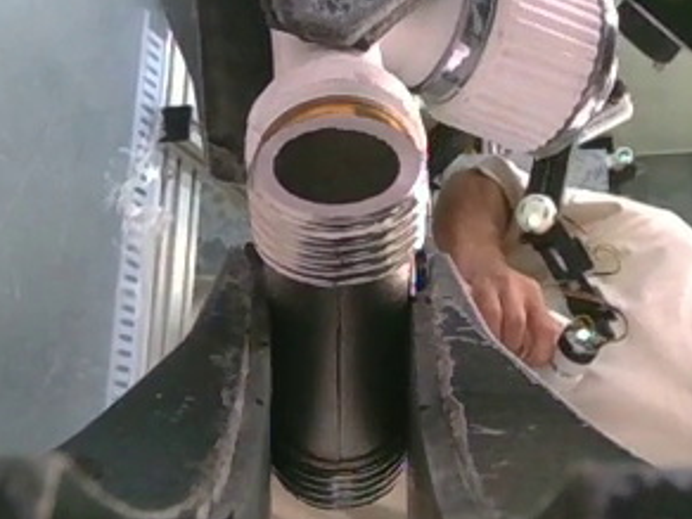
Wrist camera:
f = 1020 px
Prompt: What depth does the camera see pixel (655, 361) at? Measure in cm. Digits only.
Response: 95.6

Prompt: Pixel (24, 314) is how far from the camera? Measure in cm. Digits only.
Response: 62.7

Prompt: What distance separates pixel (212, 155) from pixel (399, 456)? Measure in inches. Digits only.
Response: 4.4

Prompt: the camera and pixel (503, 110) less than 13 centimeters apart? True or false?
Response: False

